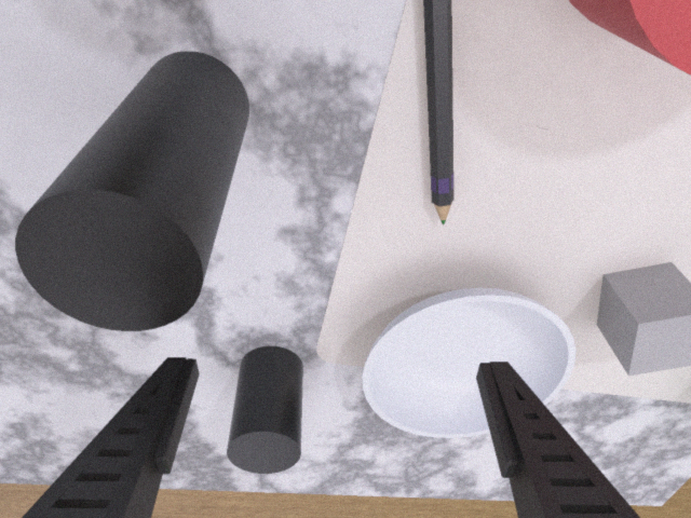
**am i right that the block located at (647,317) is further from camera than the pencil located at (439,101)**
Yes

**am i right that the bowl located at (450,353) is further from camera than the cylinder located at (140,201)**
Yes

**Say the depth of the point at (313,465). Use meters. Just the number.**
0.304

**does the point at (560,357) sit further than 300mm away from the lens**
No

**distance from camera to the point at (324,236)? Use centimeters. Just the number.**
20.6

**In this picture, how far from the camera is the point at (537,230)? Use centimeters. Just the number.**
20.8

